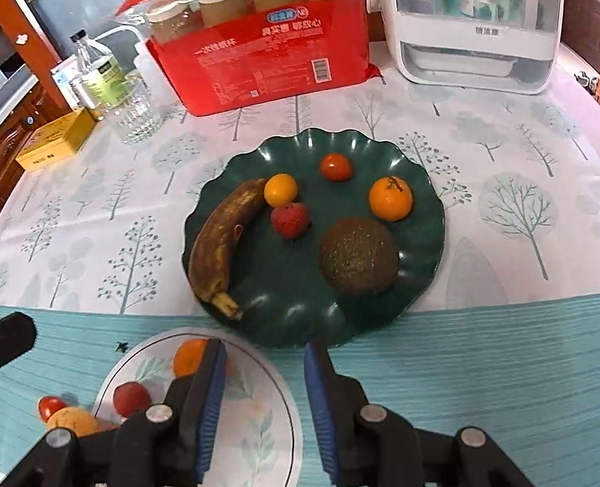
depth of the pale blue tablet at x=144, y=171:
Not visible.
larger camera distance the dark green plate at x=419, y=285 or the surface at x=182, y=430:
The dark green plate at x=419, y=285.
extra depth of the surface at x=22, y=108 over the surface at x=269, y=255:
82.3 cm.
the surface at x=185, y=327 distance from viewpoint:
28.8 cm.
